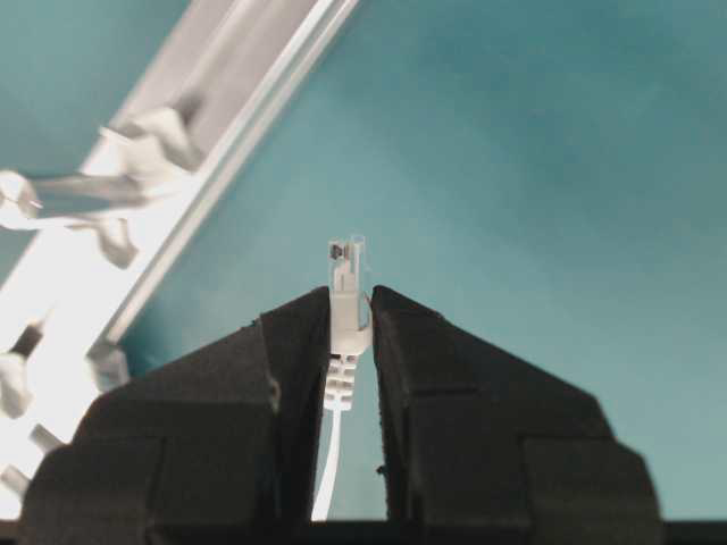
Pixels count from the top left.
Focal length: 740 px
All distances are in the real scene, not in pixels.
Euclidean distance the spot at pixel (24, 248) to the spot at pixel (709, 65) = 0.224 metres
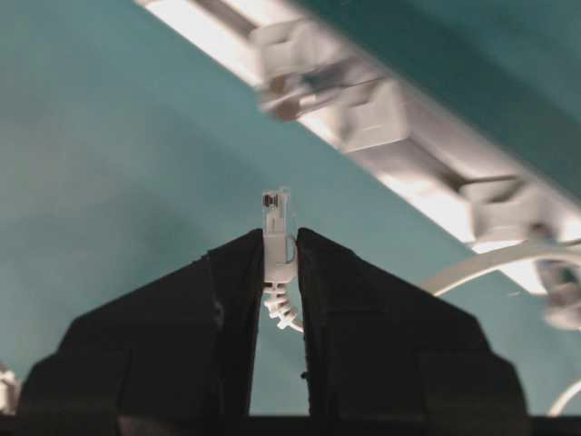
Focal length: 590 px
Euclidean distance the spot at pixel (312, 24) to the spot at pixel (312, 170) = 0.062 metres
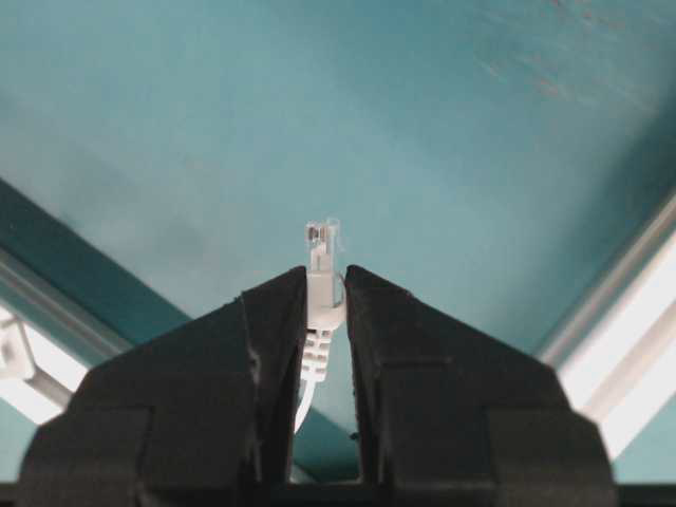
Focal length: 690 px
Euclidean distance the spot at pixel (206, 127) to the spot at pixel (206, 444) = 0.185 metres
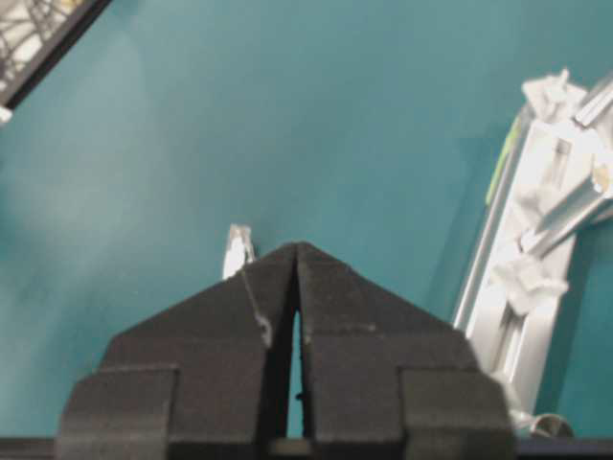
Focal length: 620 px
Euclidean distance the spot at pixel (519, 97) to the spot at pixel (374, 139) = 0.080 metres
